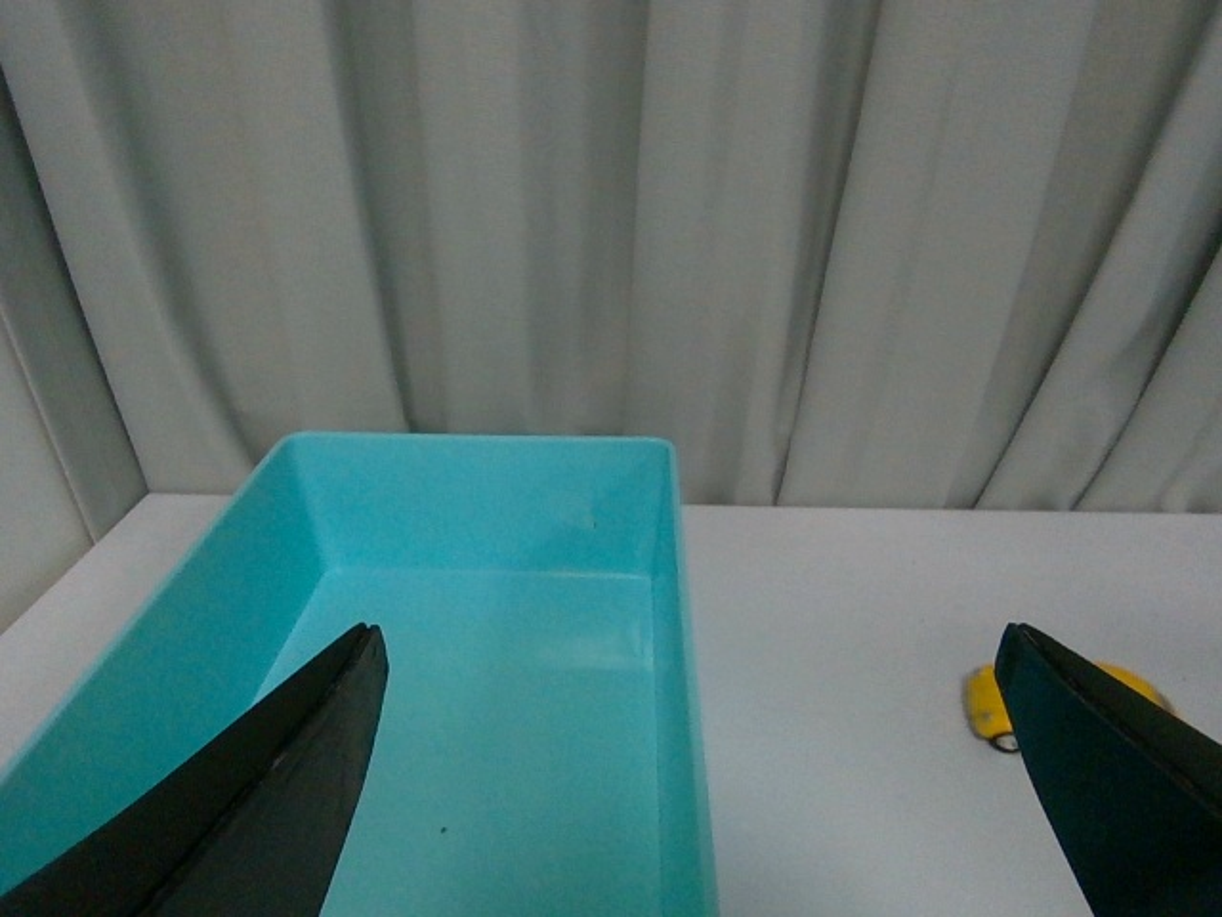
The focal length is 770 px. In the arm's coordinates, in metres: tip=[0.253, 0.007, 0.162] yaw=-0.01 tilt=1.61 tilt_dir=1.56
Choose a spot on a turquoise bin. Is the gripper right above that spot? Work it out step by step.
Turquoise bin: pixel (478, 554)
Spot straight below the gripper: below the image
Offset right in the image ~ -0.090 m
Offset up in the image ~ 0.337 m
Image right, in the arm's axes = (cos(yaw), sin(yaw)) = (cos(-0.01), sin(-0.01)) = (1.000, -0.010)
Image up, in the arm's axes = (-sin(yaw), cos(yaw)) = (0.010, 1.000)
Move = offset right * image right + offset up * image up = -0.090 * (1.000, -0.010) + 0.337 * (0.010, 1.000) = (-0.087, 0.338) m
Target = tip + move = (0.253, 0.007) + (-0.087, 0.338) = (0.166, 0.345) m
Length of the move = sqrt((-0.087)**2 + 0.338**2) = 0.349 m
Lined up (within 0.02 m)? 0.349 >= 0.02, so no
